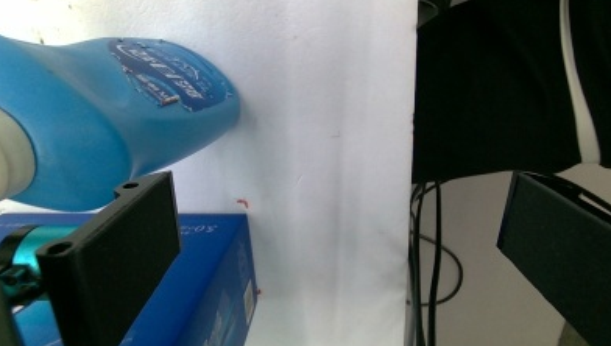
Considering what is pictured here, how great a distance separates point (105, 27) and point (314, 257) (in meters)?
0.259

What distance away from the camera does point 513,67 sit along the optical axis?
1.079 feet

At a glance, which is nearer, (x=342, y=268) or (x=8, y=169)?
(x=8, y=169)

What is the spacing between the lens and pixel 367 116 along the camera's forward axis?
0.883ft

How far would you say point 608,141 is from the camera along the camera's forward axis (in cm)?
32.6

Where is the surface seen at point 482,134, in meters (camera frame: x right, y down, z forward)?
(0.188, -0.040, 0.356)

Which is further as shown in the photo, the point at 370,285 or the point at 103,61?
the point at 370,285

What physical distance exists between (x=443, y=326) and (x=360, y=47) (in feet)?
3.907

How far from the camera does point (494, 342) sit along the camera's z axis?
3.846ft

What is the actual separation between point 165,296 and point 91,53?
13.7 cm

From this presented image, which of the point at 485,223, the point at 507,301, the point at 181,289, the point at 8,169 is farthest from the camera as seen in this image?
the point at 507,301

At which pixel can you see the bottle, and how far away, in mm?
(134, 106), 146 mm

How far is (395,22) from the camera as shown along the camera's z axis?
0.246 m

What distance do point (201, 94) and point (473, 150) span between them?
0.293 m

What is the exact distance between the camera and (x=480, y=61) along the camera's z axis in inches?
13.46

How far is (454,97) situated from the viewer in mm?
356

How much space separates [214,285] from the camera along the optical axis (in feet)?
0.731

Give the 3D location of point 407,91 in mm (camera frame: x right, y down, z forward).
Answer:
(79, -63, 260)
